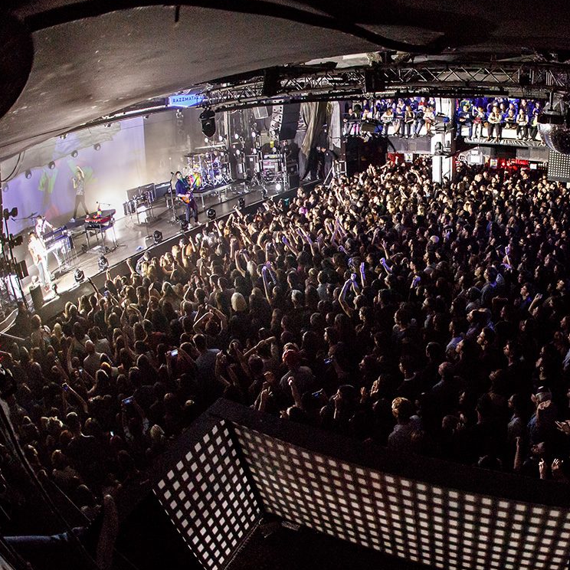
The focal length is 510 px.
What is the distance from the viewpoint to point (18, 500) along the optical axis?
2795 mm

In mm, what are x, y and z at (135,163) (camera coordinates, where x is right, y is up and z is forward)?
(-5483, 4452, 18877)

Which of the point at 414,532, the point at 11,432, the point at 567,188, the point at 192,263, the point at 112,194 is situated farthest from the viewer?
the point at 112,194

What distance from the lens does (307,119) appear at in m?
19.5

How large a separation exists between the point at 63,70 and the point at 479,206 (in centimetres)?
955

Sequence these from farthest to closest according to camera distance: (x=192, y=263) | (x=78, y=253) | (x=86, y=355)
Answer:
1. (x=78, y=253)
2. (x=192, y=263)
3. (x=86, y=355)

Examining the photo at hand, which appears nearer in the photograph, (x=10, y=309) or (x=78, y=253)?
(x=10, y=309)

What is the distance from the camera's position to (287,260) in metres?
7.70

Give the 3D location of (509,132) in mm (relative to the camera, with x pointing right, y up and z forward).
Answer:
(6307, 4290, 14382)

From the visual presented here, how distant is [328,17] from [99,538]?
2.16 meters

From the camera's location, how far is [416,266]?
24.3 feet

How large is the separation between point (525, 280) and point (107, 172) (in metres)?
15.0

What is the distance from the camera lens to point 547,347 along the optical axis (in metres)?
4.36

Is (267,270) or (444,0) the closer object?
(444,0)

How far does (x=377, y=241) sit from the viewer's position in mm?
8656

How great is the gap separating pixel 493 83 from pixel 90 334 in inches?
260

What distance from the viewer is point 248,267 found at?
313 inches

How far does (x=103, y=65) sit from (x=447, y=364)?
10.8 ft

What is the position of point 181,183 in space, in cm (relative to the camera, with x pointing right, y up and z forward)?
(-344, 338, 1710)

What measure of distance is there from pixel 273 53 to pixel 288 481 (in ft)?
7.61

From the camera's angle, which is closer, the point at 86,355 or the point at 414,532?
the point at 414,532

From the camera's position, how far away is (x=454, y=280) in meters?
6.95

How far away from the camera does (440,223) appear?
30.1ft
